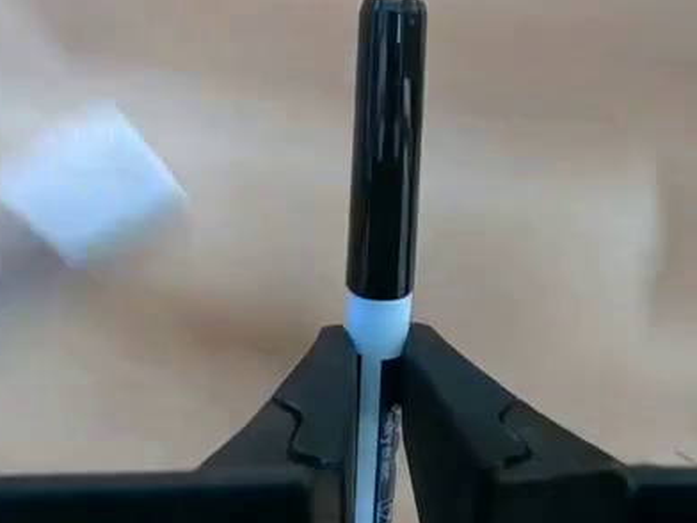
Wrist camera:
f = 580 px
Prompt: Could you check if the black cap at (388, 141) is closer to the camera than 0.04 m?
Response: No.

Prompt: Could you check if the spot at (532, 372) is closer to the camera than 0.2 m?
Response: Yes.

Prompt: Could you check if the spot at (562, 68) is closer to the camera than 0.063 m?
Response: No.

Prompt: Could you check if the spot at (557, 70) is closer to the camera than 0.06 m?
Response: No.

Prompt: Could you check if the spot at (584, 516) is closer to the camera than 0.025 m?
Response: No.

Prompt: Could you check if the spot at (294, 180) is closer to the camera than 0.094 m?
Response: No.

